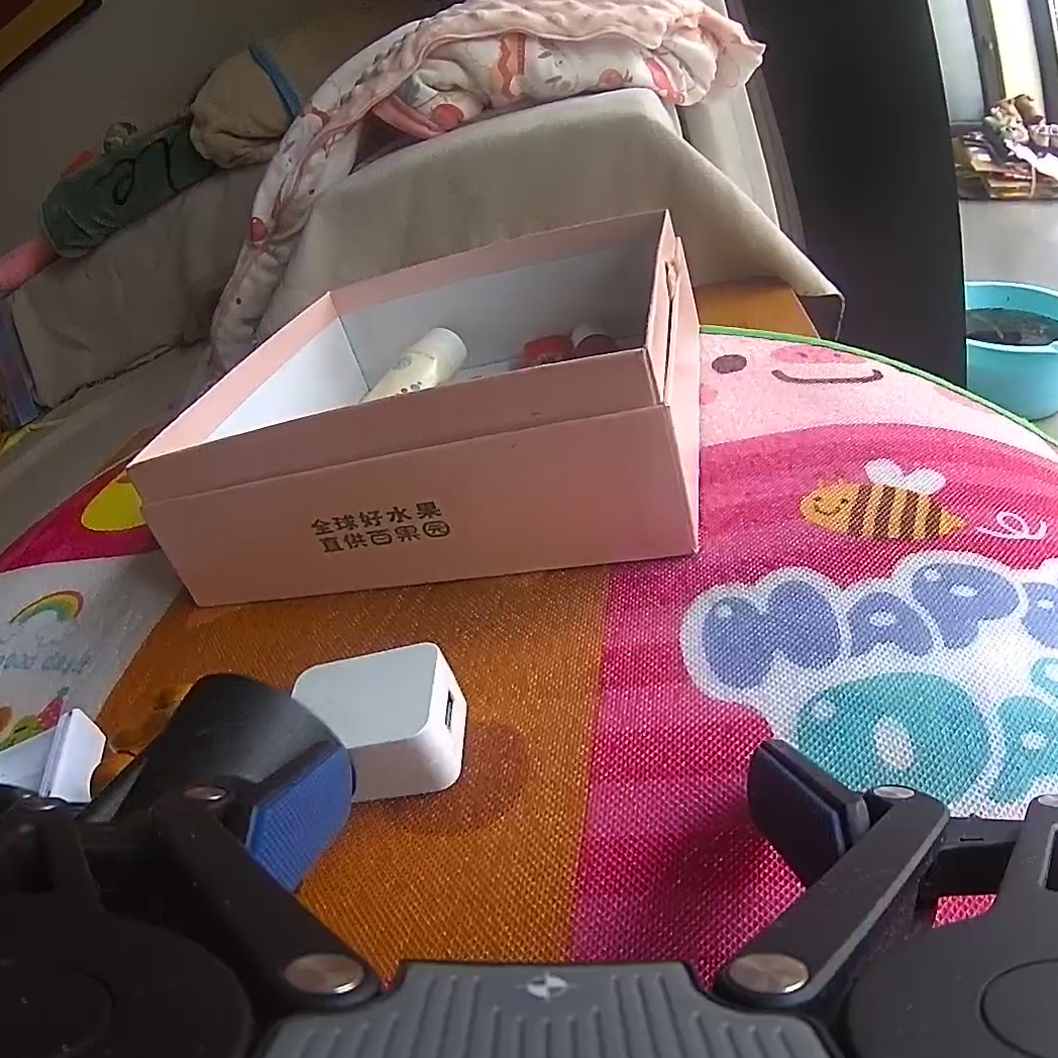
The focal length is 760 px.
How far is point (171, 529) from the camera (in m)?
0.262
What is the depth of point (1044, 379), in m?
1.077
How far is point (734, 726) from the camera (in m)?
0.174
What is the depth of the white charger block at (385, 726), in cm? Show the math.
True span ≈ 3.6 cm
Endpoints: (369, 654), (401, 797)
Span in the image = √((401 - 369)² + (797 - 654)²) = 147 px
Distance = focal length × true span / span in the image = 760 × 3.6 / 147 = 18.6 cm
